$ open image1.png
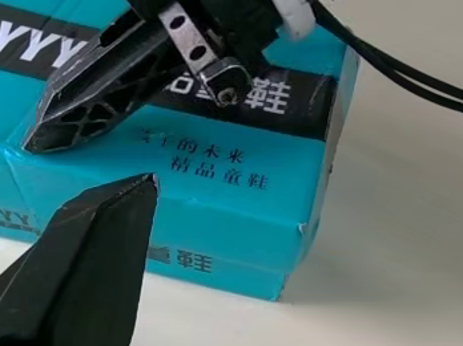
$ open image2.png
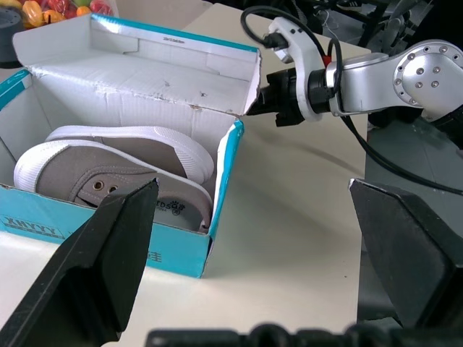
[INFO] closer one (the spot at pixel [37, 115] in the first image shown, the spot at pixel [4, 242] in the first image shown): the spot at pixel [37, 115] in the first image shown
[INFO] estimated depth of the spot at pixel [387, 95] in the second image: 0.26 m
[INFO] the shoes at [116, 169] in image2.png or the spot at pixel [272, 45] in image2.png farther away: the spot at pixel [272, 45] in image2.png
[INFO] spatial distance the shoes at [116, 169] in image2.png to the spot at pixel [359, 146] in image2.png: 0.31 m
